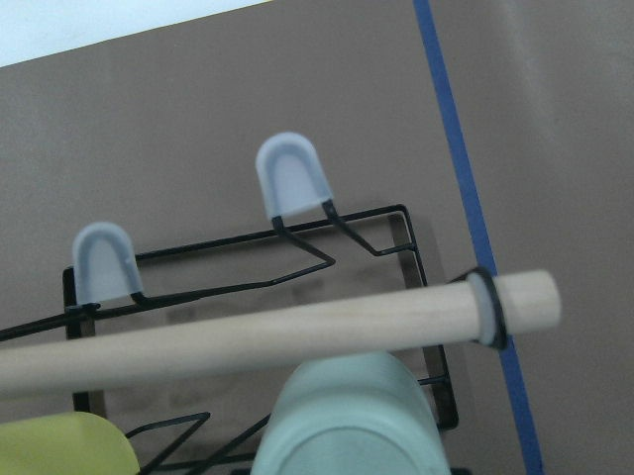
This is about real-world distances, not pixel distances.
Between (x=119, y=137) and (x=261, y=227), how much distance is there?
127 mm

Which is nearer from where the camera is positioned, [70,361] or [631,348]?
[70,361]

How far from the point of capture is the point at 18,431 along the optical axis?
0.572 feet

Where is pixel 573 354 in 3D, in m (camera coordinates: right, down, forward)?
(0.149, 0.067, 0.267)

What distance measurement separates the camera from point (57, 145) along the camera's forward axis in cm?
33.7

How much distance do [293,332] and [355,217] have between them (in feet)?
0.604

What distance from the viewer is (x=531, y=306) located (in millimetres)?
105

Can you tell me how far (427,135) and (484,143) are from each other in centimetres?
3.7

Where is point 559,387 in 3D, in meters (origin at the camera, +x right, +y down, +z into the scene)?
(0.140, 0.086, 0.265)

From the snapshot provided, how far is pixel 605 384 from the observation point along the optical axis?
0.262 metres

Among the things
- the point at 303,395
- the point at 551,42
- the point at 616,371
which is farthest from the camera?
the point at 551,42

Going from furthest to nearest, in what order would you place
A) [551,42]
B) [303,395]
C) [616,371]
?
[551,42]
[616,371]
[303,395]

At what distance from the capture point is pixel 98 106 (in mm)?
338

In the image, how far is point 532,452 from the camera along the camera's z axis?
0.261 meters

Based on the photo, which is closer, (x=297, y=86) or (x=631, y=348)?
(x=631, y=348)

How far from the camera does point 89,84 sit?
342 mm

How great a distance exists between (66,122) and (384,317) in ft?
1.060

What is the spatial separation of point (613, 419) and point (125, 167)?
34.7cm

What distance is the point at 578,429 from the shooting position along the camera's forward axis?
0.260 meters

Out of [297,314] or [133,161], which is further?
[133,161]

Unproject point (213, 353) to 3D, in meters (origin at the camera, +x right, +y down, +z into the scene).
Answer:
(-0.026, 0.028, 0.114)

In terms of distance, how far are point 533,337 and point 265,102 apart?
230mm

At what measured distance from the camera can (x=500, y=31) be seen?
0.307 m
